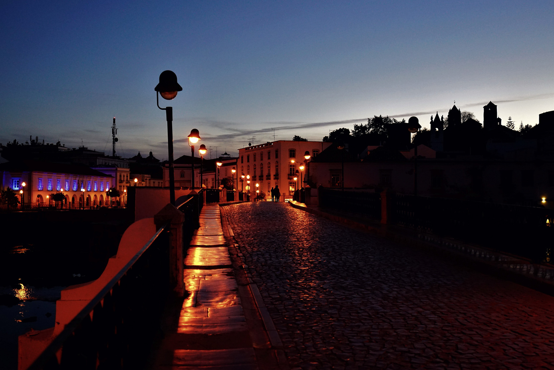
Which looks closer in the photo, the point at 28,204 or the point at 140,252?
the point at 140,252

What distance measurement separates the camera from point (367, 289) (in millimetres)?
7982

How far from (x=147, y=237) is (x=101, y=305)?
5.98m

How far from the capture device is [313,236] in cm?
1636

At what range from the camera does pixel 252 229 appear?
19.5 m

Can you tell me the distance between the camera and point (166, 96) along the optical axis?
10.8 meters

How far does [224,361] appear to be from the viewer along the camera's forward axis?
4.70 metres

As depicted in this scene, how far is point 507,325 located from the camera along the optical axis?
5892mm

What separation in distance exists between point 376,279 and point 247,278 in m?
2.50

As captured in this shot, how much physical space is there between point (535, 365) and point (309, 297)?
3.49 meters

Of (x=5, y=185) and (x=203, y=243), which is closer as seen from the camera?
(x=203, y=243)

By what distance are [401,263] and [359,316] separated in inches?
183

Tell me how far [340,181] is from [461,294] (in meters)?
48.8

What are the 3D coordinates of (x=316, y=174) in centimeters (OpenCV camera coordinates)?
(491, -137, 5758)

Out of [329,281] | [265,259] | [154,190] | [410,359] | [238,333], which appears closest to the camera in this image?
[410,359]

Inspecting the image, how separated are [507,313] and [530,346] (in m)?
1.39

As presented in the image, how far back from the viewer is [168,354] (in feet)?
16.0

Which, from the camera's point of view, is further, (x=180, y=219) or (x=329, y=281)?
(x=329, y=281)

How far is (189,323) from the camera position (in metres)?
6.00

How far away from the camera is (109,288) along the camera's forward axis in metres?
3.13

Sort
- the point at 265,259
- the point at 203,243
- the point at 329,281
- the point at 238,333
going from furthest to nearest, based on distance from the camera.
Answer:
the point at 203,243 > the point at 265,259 > the point at 329,281 > the point at 238,333

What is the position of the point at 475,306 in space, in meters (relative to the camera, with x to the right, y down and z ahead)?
(2.92, 1.79, 6.83)

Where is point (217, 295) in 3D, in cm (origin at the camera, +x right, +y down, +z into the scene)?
(-98, 184, 768)
